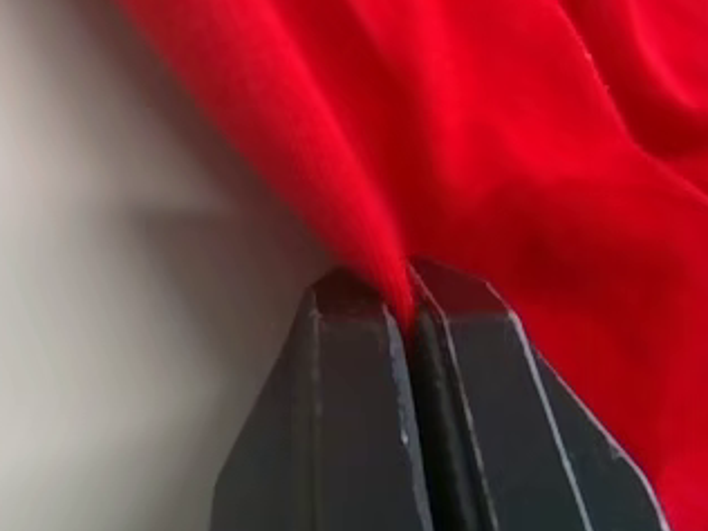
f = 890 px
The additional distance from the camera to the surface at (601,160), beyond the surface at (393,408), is 4.8 cm.
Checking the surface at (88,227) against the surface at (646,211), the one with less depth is the surface at (88,227).
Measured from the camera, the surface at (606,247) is 10.5 cm away.
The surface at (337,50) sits 10.0 cm from the camera.
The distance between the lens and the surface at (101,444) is 8.5 cm.
